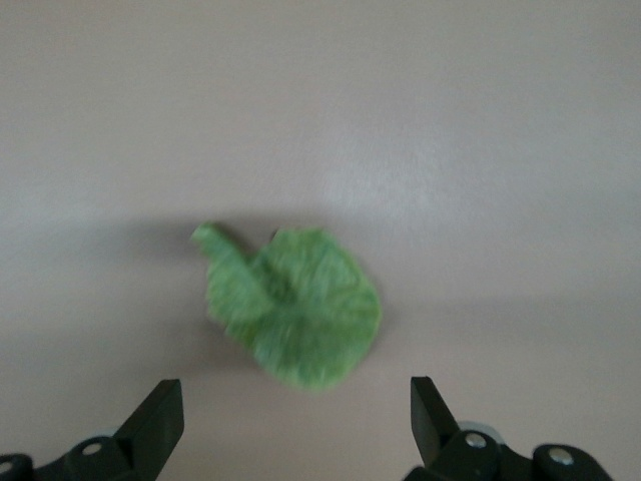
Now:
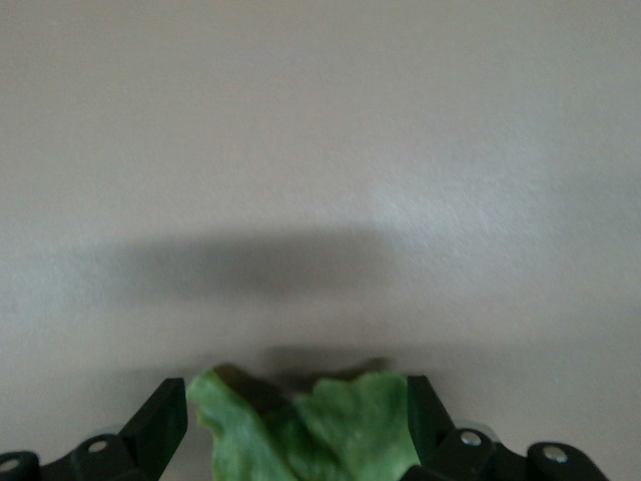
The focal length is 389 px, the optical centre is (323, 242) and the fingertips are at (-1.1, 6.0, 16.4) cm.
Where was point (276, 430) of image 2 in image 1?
[250, 262]
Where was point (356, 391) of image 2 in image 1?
[300, 233]
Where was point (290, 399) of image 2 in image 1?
[259, 246]
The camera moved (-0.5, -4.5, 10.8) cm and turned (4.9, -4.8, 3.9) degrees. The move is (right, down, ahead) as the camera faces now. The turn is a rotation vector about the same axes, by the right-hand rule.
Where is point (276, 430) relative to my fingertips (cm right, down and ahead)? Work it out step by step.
Same point in image 1: (250, 262)
Lens distortion: small
Without the rotation = (250, 262) rotated by (-4.9, 4.8, -3.9) degrees = (285, 299)
Parallax in y = 299 - 430 = -131 px
Pixels from centre = 299 - 242 = 57 px
Depth = (focal length * move down - pixels from centre * move ahead) / parallax = (389 * (-4.5) - 57 * 10.8) / (-131) = (-1750.5 - 615.6) / (-131) = -2366.1 / (-131) = 18.1 cm
Right of the camera = (x - centre x) * depth / focal length = (276 - 323) * 18.1 / 389 = -2.2 cm
Down from the camera = (y - centre y) * depth / focal length = (430 - 242) * 18.1 / 389 = 8.7 cm
From the fingertips = (right, down, depth) - fingertips = (-2.2, 8.7, 18.1) - (-1.1, 6.0, 16.4) = (-1.1, 2.7, 1.7) cm
Would the fingertips close on that exact spot? no
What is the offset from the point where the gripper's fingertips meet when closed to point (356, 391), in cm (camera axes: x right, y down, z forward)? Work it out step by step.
Same point in image 1: (300, 233)
Lens distortion: small
Without the rotation = (300, 233) rotated by (-4.9, 4.8, -3.9) degrees = (333, 267)
Parallax in y = 267 - 391 = -124 px
Pixels from centre = 267 - 242 = 25 px
Depth = (focal length * move down - pixels from centre * move ahead) / parallax = (389 * (-4.5) - 25 * 10.8) / (-124) = (-1750.5 - 270) / (-124) = -2020.5 / (-124) = 16.3 cm
Right of the camera = (x - centre x) * depth / focal length = (356 - 323) * 16.3 / 389 = 1.4 cm
Down from the camera = (y - centre y) * depth / focal length = (391 - 242) * 16.3 / 389 = 6.2 cm
From the fingertips = (right, down, depth) - fingertips = (1.4, 6.2, 16.3) - (-1.1, 6.0, 16.4) = (2.5, 0.2, -0.1) cm
Would the fingertips close on that exact spot? maybe
